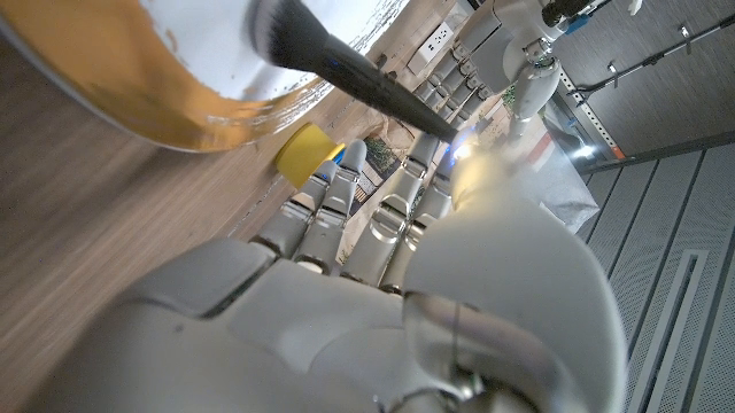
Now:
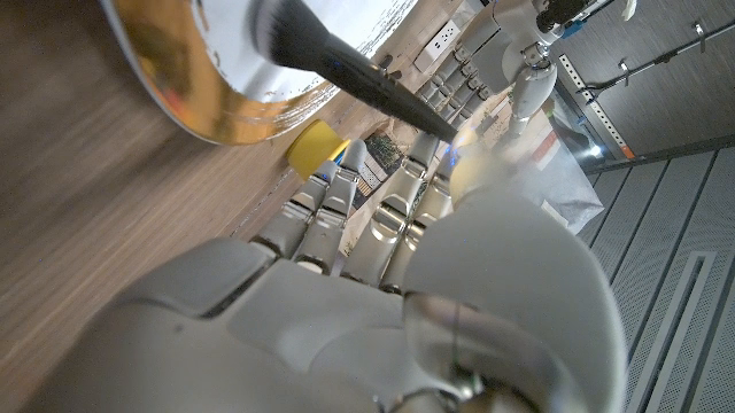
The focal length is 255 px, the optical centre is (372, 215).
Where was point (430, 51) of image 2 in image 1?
[423, 53]
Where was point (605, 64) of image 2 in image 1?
[594, 67]
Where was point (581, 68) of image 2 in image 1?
[571, 70]
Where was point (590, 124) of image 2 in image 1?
[581, 125]
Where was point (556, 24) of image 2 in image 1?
[563, 17]
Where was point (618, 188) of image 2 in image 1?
[610, 189]
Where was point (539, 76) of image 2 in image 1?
[542, 74]
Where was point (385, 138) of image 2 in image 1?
[379, 141]
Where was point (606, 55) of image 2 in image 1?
[595, 58]
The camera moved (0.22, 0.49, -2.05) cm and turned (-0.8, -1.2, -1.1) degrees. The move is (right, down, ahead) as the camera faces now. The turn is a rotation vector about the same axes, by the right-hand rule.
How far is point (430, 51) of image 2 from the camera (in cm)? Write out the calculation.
In image 1: (423, 53)
Lens distortion: small, but non-square pixels can throw off triangulation
Depth by eye ~ 74.9 cm
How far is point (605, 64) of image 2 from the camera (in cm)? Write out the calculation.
In image 1: (594, 67)
Lens distortion: small, but non-square pixels can throw off triangulation
Depth by eye ~ 158.4 cm
